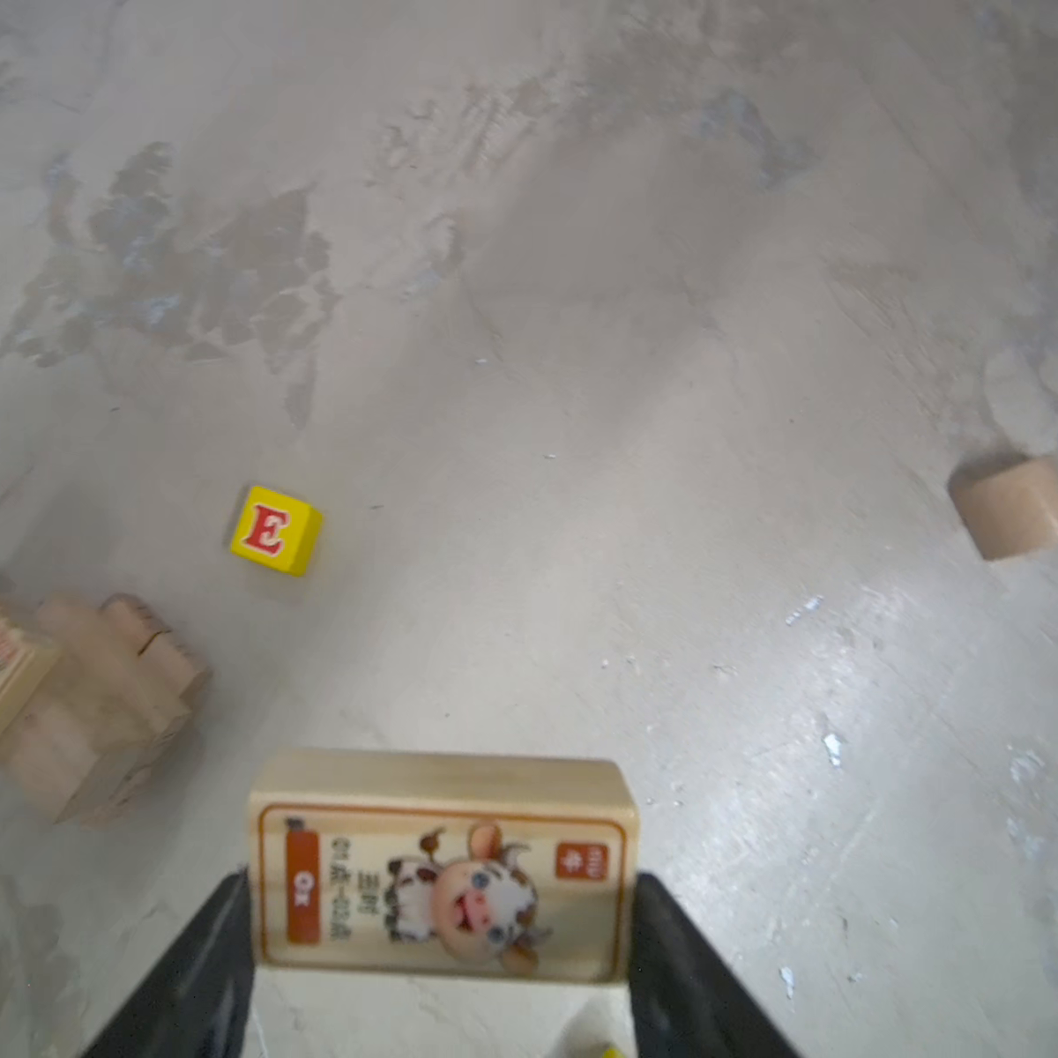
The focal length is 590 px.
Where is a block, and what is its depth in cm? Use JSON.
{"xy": [278, 526], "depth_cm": 25.1}
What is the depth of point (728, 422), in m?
0.256
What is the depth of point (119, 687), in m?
0.236
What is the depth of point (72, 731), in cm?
20.5
